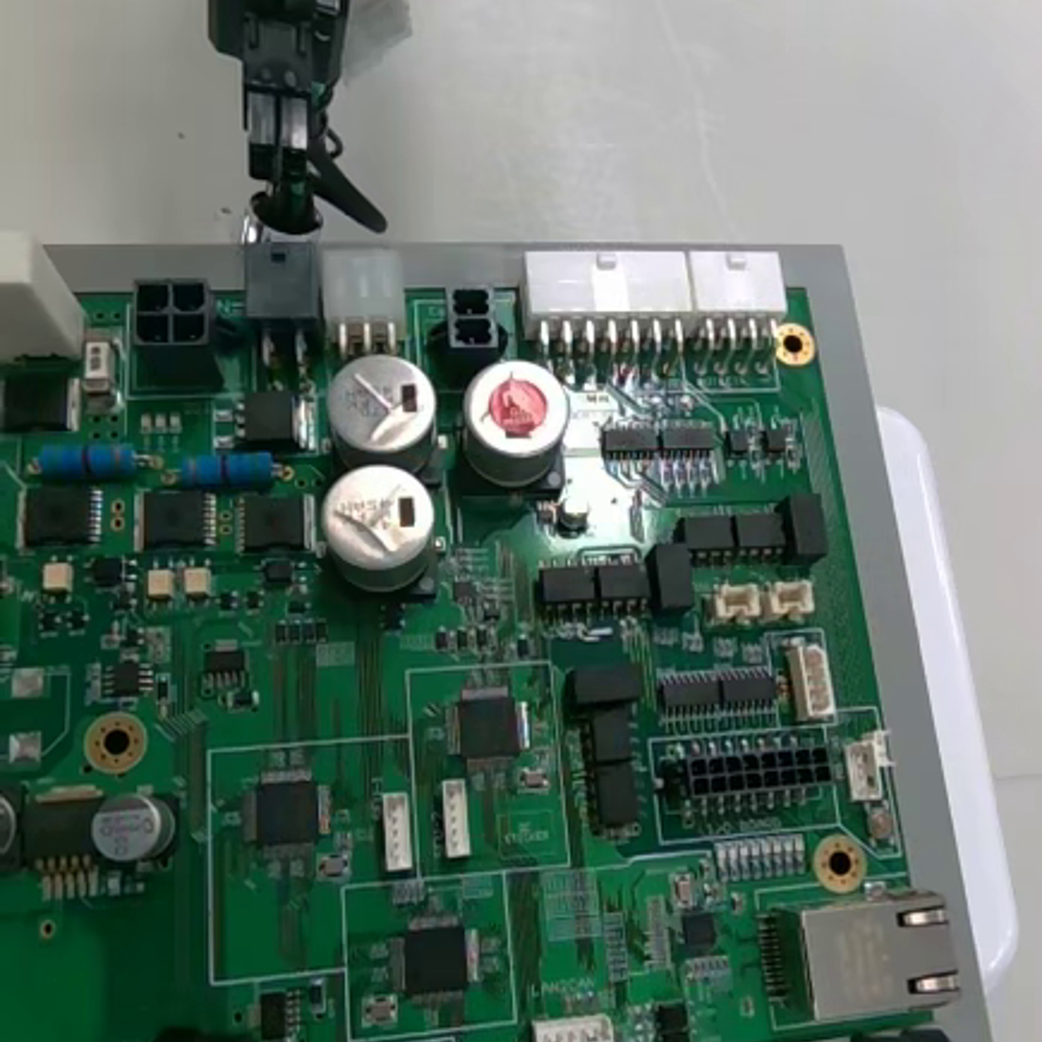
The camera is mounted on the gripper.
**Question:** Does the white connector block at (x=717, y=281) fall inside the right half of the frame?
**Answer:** Yes

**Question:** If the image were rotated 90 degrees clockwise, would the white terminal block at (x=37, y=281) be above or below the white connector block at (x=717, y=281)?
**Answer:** Above

